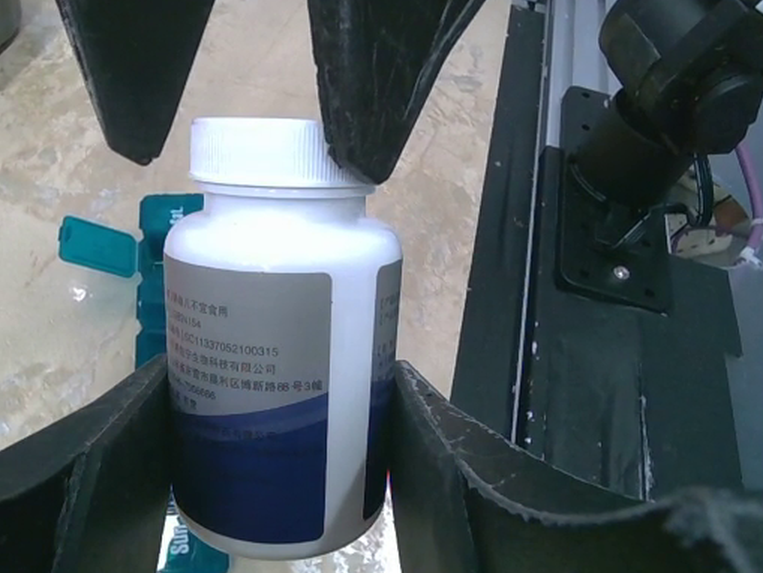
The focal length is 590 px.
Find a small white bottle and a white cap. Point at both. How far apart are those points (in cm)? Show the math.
Small white bottle: pixel (284, 278), depth: about 10.2 cm
White cap: pixel (234, 150), depth: about 10.5 cm
Gap in the image plane: about 2.5 cm
Depth gap = 10.5 - 10.2 = 0.3 cm
Straight-line distance = sqrt(gap in the image plane^2 + depth gap^2) = sqrt(2.5^2 + 0.3^2) = 2.5 cm
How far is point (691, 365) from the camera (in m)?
0.331
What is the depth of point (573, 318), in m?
0.343
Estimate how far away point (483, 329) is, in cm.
33.9
